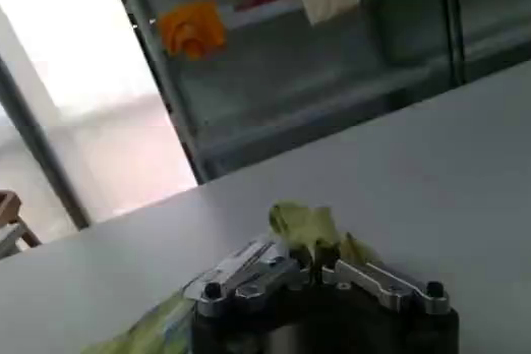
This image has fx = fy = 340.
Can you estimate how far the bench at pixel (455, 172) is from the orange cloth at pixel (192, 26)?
888 millimeters or so.

